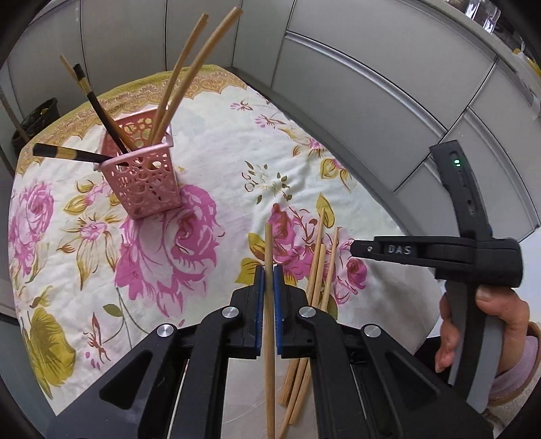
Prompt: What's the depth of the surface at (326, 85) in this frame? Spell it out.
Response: sixty-four centimetres

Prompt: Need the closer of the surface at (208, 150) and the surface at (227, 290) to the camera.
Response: the surface at (227, 290)

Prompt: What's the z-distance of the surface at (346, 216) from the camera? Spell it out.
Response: twenty-seven centimetres

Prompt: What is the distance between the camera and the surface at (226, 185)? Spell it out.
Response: twenty-six centimetres

